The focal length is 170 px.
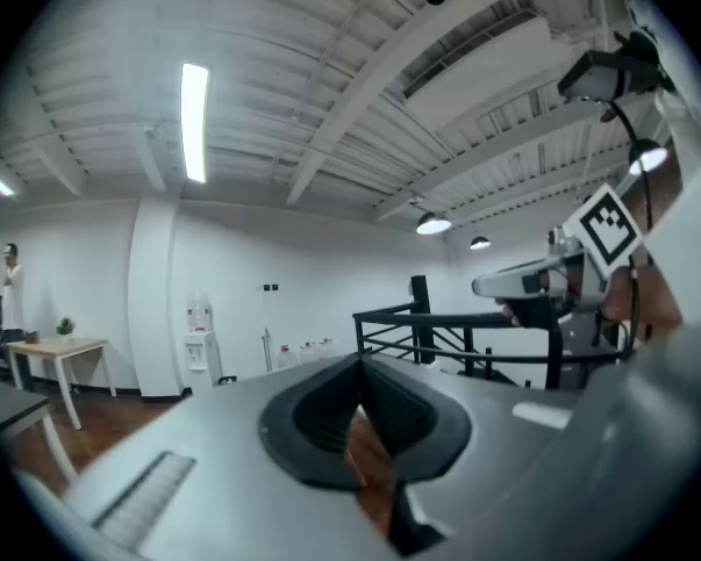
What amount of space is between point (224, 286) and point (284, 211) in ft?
3.906

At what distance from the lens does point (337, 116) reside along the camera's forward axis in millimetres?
1032

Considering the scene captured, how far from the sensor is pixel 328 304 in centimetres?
239.6

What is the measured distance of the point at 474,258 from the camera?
3958 mm

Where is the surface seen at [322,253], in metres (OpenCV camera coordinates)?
(-0.393, -0.376, 2.436)

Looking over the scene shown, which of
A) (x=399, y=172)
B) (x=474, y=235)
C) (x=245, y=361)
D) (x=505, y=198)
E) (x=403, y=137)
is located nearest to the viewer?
(x=403, y=137)

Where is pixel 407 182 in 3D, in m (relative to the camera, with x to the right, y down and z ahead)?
(0.832, -1.439, 2.308)

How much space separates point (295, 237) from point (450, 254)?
4.186 meters

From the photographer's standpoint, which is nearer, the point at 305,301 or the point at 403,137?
the point at 403,137

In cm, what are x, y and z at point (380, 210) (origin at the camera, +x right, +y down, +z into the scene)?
(51.9, -121.0, 288.7)

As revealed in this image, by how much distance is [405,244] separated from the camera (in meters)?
3.475

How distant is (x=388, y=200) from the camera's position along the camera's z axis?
2.713m

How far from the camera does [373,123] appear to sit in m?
1.295

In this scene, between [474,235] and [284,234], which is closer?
[284,234]

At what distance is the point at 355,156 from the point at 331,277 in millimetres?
1574

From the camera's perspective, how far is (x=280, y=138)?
106.2 centimetres

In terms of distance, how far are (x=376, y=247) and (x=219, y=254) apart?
7.659ft

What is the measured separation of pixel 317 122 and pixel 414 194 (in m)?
1.382

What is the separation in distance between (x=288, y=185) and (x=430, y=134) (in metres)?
1.804

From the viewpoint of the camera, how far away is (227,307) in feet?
5.621

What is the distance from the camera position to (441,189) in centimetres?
250.8

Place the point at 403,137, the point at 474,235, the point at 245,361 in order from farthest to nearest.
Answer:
the point at 474,235, the point at 245,361, the point at 403,137

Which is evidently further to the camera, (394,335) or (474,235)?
(474,235)
